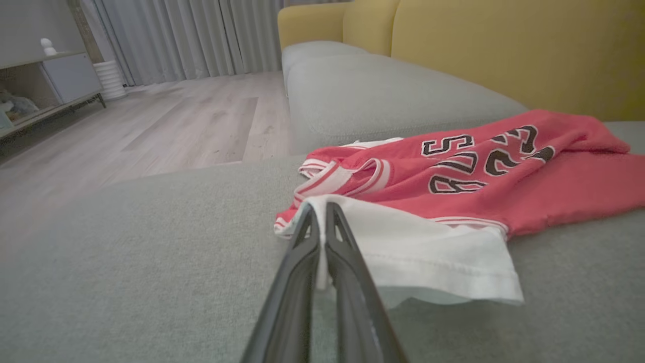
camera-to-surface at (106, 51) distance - 8.8 feet
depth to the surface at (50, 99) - 5.6 feet
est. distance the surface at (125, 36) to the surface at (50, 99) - 5.1 feet
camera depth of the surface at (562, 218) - 0.6 feet
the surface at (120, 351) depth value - 0.5 feet
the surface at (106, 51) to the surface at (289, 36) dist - 7.2 feet
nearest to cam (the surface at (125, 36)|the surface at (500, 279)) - the surface at (500, 279)
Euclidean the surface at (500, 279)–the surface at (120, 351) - 0.7 feet
